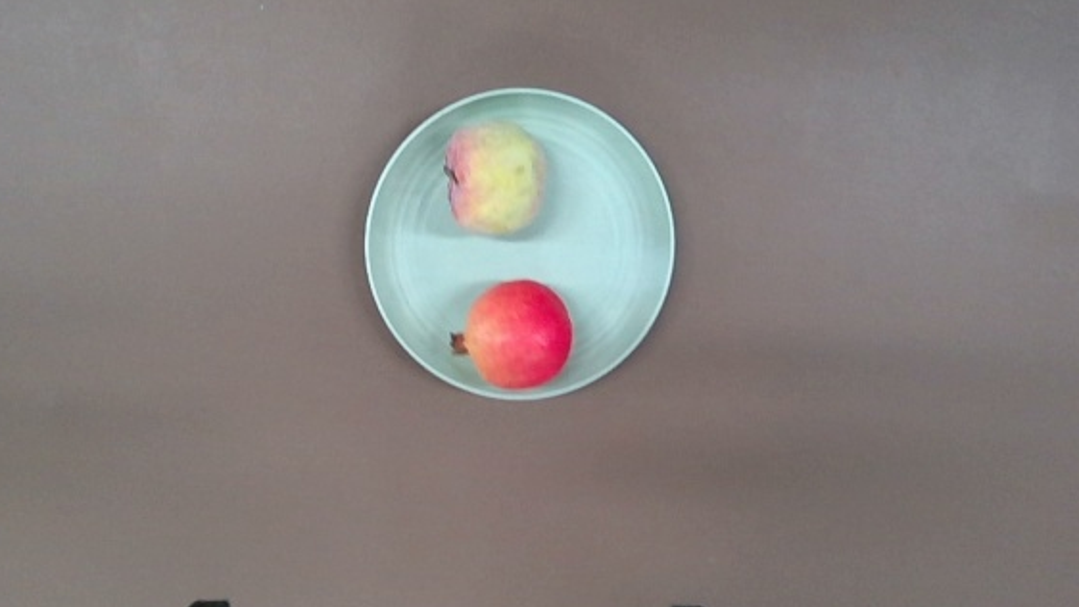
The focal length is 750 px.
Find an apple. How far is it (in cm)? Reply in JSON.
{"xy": [494, 158], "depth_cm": 48.5}
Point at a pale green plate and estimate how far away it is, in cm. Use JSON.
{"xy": [601, 242], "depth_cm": 56.5}
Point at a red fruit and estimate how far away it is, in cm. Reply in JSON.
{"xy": [515, 339], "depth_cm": 51.9}
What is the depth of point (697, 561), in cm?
62.5
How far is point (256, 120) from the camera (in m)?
0.541
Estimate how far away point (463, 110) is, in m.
0.528
